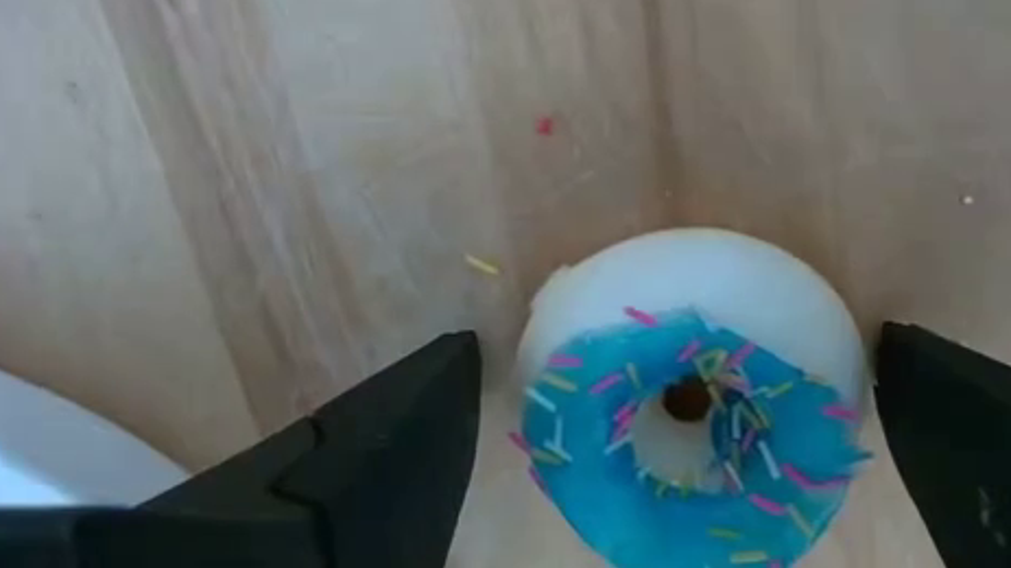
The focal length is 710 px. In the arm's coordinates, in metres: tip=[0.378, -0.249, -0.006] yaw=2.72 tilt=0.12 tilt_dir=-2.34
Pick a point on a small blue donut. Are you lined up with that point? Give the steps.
Small blue donut: pixel (691, 422)
Going straight down, the gripper lands at: (671, 344)
Offset right in the picture ≈ 0.001 m
Offset up in the picture ≈ -0.007 m
Picture right, in the arm's axes = (cos(yaw), sin(yaw)) = (cos(2.72), sin(2.72)) = (-0.912, 0.409)
Picture up, in the arm's axes = (-sin(yaw), cos(yaw)) = (-0.409, -0.912)
Move = offset right × picture right + offset up × picture up = 0.001 × (-0.912, 0.409) + (-0.007) × (-0.409, -0.912) = (0.002, 0.007) m
Target = tip + move = (0.378, -0.249) + (0.002, 0.007) = (0.380, -0.242) m
Distance to move = √(0.002² + 0.007²) = 0.007 m
Lined up (within 0.02 m)? 0.007 < 0.02, so yes
